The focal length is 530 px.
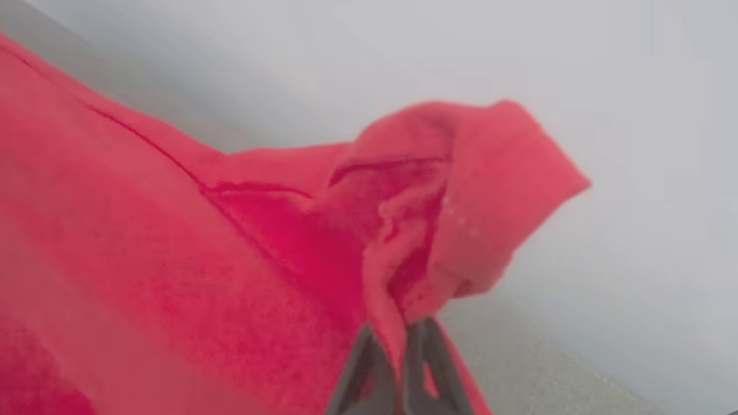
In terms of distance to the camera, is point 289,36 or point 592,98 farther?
point 289,36

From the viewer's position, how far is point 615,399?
393 millimetres

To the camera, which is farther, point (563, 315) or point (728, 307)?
point (563, 315)

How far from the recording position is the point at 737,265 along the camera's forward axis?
0.44 metres

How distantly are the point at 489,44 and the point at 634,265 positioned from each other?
0.25 metres

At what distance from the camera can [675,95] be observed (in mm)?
370

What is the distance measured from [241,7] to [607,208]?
376 millimetres

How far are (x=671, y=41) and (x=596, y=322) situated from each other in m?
0.32

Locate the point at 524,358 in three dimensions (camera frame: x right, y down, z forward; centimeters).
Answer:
(11.8, 11.6, 40.0)

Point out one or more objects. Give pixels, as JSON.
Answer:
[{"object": "hem", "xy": [452, 195]}]

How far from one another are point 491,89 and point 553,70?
5.2 centimetres

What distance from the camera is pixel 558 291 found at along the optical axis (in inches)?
21.86

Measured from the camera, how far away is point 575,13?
1.203 feet

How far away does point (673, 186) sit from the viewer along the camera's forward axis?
0.42m

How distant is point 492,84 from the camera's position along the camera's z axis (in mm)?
434

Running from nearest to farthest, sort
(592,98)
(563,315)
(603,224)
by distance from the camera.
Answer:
(592,98)
(603,224)
(563,315)

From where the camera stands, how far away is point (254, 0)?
1.622 ft

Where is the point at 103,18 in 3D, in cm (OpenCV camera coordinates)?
(-29.6, -21.0, 61.3)
